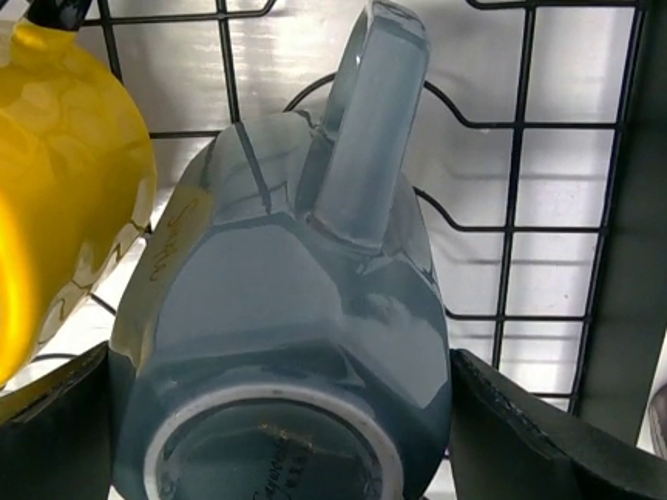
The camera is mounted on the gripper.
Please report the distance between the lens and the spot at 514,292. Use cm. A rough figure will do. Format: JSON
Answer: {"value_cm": 24}
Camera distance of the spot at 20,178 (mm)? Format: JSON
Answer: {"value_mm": 130}
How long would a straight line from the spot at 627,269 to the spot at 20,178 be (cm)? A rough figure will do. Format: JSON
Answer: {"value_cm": 18}
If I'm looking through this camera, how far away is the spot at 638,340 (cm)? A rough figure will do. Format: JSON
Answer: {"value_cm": 19}
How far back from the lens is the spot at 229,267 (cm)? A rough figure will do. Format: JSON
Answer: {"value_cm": 10}
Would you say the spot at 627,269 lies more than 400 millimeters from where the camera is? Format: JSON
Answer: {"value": false}
